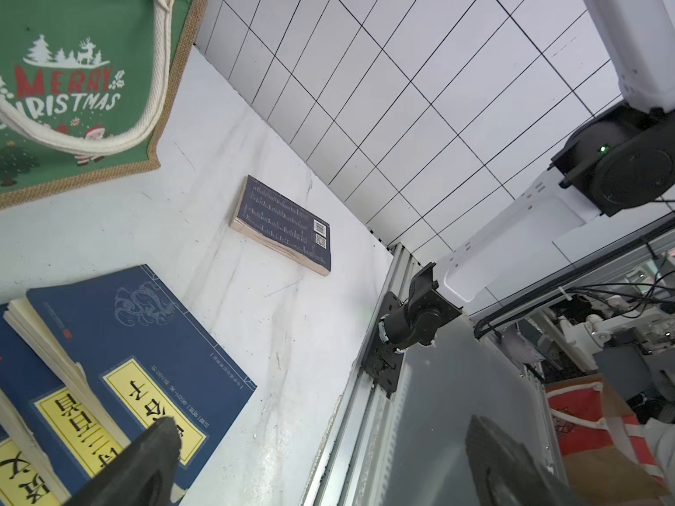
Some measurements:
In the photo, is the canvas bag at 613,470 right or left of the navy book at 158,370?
right

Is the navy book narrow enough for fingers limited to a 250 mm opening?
Yes

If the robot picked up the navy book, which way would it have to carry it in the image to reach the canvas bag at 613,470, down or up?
down

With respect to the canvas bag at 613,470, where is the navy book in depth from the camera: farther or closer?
closer

